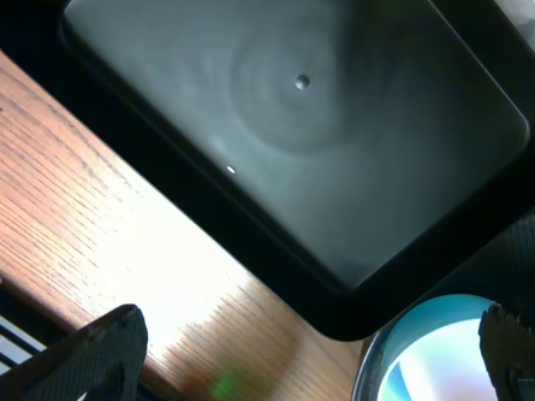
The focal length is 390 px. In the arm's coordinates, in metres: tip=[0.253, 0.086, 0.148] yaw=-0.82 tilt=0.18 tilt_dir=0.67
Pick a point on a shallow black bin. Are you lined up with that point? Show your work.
Shallow black bin: pixel (328, 100)
Going straight down, the gripper lands at: (309, 170)
Offset right in the image: about 0.011 m
Offset up in the image: about 0.044 m
Image right, in the arm's axes = (cos(yaw), sin(yaw)) = (cos(-0.82), sin(-0.82)) = (0.682, -0.731)
Image up, in the arm's axes = (-sin(yaw), cos(yaw)) = (0.731, 0.682)
Move = offset right * image right + offset up * image up = 0.011 * (0.682, -0.731) + 0.044 * (0.731, 0.682) = (0.040, 0.022) m
Target = tip + move = (0.253, 0.086) + (0.040, 0.022) = (0.293, 0.108) m
Distance to move = sqrt(0.040^2 + 0.022^2) = 0.046 m
Lined up (within 0.02 m)? 0.046 >= 0.02, so no
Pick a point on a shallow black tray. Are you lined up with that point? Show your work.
Shallow black tray: pixel (348, 304)
Going straight down, the gripper lands at: (309, 170)
Offset right in the image: about 0.026 m
Offset up in the image: about -0.090 m
Image right, in the arm's axes = (cos(yaw), sin(yaw)) = (cos(-0.82), sin(-0.82)) = (0.682, -0.731)
Image up, in the arm's axes = (-sin(yaw), cos(yaw)) = (0.731, 0.682)
Move = offset right * image right + offset up * image up = 0.026 * (0.682, -0.731) + (-0.090) * (0.731, 0.682) = (-0.048, -0.080) m
Target = tip + move = (0.253, 0.086) + (-0.048, -0.080) = (0.205, 0.006) m
Distance to move = sqrt((-0.048)^2 + (-0.080)^2) = 0.093 m
Lined up (within 0.02 m)? 0.093 >= 0.02, so no
